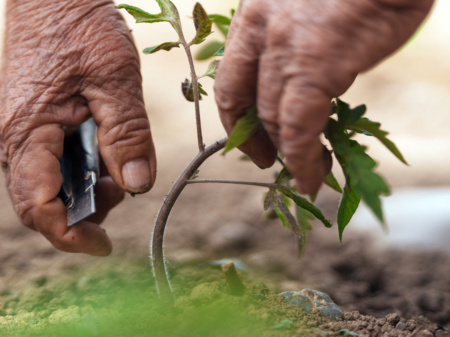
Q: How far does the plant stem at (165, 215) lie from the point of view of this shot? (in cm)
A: About 31.5 cm
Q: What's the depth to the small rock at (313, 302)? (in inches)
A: About 12.7 in
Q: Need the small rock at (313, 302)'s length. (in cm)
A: About 3.5 cm
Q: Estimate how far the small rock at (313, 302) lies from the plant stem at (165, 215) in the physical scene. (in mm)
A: About 92 mm
